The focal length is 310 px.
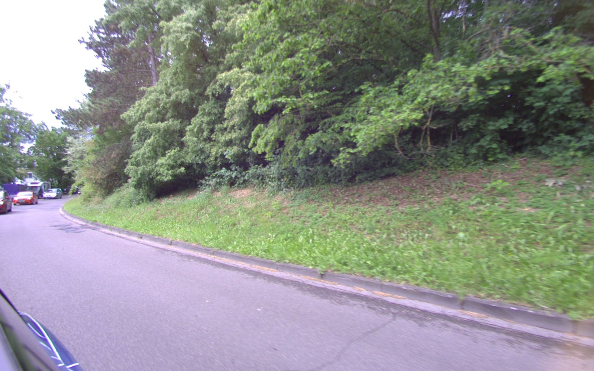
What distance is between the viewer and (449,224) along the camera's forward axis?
542 centimetres

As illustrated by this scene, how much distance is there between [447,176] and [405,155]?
5.84 feet

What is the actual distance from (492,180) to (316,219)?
399cm

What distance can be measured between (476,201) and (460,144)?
282 centimetres

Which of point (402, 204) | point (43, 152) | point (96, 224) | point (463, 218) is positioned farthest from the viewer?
point (43, 152)

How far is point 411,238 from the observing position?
5.62m

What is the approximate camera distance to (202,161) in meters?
12.7

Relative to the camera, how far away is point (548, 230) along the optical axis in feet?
15.3

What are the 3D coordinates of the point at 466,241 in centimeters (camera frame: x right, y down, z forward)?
(279, 89, 495)

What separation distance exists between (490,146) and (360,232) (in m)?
4.01

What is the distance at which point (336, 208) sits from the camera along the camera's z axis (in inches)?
312

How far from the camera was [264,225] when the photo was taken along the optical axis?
26.9 ft

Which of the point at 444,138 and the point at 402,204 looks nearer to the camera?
the point at 402,204

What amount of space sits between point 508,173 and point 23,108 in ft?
254

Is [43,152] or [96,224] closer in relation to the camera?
[96,224]

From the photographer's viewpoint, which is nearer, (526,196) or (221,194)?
(526,196)

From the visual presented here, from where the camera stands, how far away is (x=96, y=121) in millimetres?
18470

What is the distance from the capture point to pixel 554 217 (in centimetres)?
487

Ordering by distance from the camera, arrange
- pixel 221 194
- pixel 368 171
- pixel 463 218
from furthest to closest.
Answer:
pixel 221 194 > pixel 368 171 > pixel 463 218

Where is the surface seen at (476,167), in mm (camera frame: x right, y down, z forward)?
(4608, -423, 7741)

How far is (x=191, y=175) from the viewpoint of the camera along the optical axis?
46.6 feet

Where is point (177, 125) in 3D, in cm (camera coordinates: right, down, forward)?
(-548, -274, 1471)

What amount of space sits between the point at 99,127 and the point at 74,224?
18.9 ft
